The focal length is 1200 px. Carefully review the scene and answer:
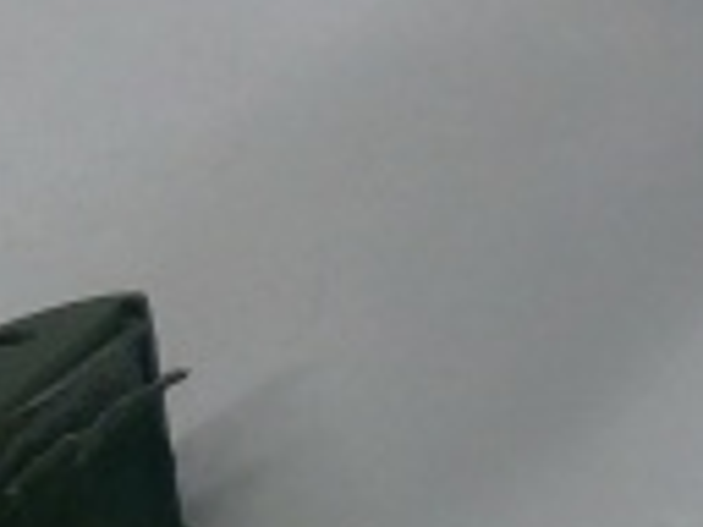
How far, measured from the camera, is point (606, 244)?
0.109 m

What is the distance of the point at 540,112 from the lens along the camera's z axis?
11.8 centimetres

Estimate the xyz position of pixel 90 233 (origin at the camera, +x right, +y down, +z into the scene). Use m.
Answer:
(-0.023, -0.002, 0.120)

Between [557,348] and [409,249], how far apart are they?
0.017 m

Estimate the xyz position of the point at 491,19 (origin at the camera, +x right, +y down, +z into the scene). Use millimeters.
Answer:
(15, -25, 125)

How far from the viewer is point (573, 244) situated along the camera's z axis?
110mm

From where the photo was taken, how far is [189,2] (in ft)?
0.432

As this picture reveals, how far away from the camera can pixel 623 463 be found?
0.323ft

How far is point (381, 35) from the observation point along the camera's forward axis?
12.6 centimetres

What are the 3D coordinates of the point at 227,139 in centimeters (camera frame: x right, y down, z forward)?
(-1.1, -1.2, 12.2)

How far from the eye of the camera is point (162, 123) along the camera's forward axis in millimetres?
125

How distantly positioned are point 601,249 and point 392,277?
0.019m

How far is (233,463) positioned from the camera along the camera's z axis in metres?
0.105

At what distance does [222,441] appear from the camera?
0.349 ft

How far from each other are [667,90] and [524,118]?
0.048 ft
